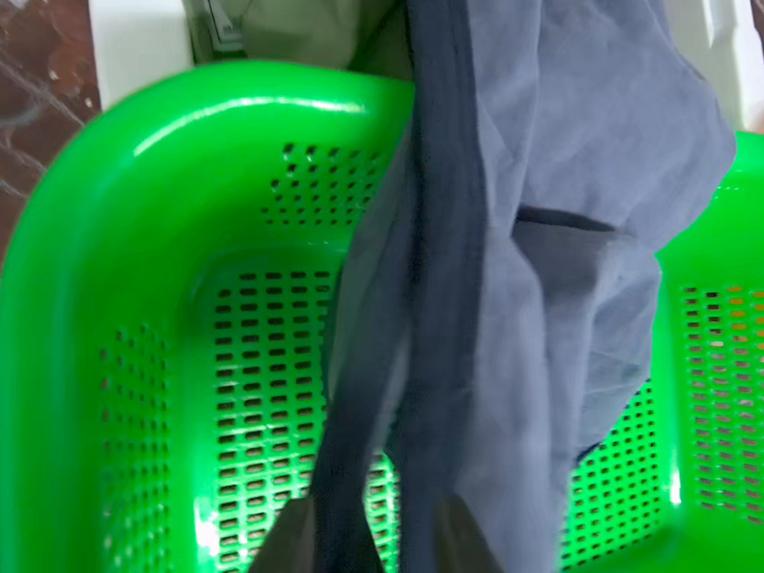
For alignment with the basket at x=730, y=547, the direction of travel is right.
To point straight at the basket at x=730, y=547, the robot's hand shifts in its camera picture down.
For the fingertips to be even with the basket at x=730, y=547, the arm must advance 111 millimeters.
